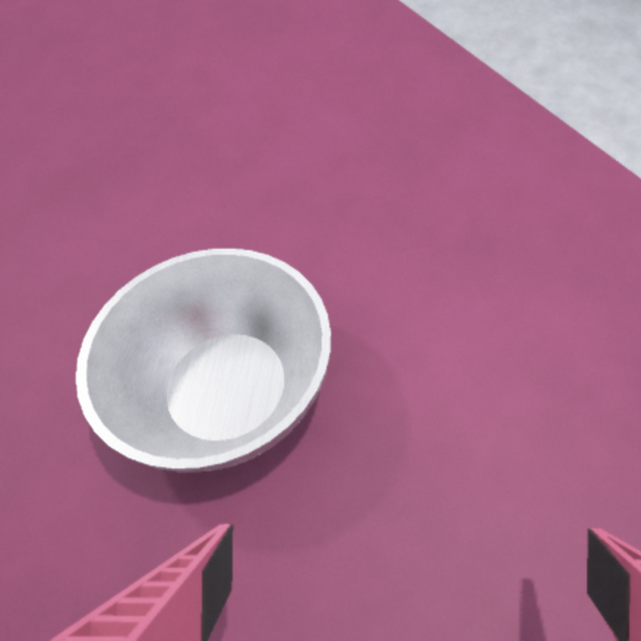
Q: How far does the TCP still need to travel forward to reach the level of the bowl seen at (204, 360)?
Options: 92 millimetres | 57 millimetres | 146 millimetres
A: 92 millimetres
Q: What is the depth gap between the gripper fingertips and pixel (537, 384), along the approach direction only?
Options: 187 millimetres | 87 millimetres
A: 87 millimetres
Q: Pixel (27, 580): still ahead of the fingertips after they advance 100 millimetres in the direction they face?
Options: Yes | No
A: No
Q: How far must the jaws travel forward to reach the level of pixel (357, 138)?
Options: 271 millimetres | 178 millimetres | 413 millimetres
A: 178 millimetres
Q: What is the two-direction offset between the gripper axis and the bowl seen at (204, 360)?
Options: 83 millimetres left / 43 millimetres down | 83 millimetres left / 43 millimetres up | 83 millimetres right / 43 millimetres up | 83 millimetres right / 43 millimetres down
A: 83 millimetres left / 43 millimetres up
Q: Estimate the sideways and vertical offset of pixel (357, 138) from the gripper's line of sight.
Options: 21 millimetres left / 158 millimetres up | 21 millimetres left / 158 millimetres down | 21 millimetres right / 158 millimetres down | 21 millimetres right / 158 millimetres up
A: 21 millimetres left / 158 millimetres up
